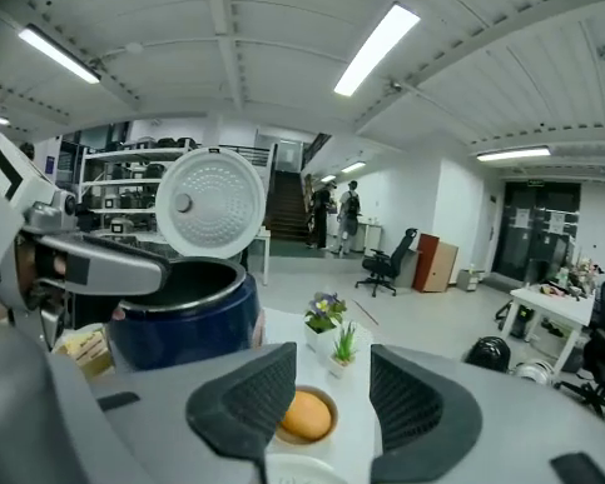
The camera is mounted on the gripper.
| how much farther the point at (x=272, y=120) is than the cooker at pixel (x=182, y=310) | 274 cm |
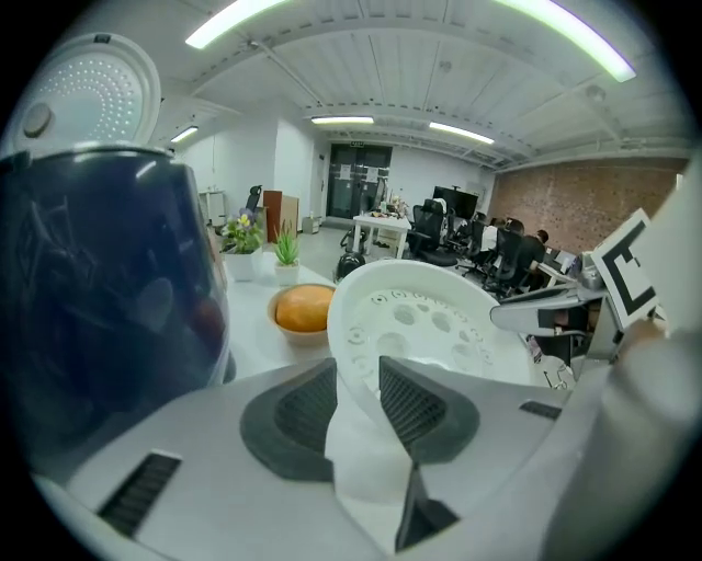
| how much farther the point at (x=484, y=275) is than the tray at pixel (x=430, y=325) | 257 cm |
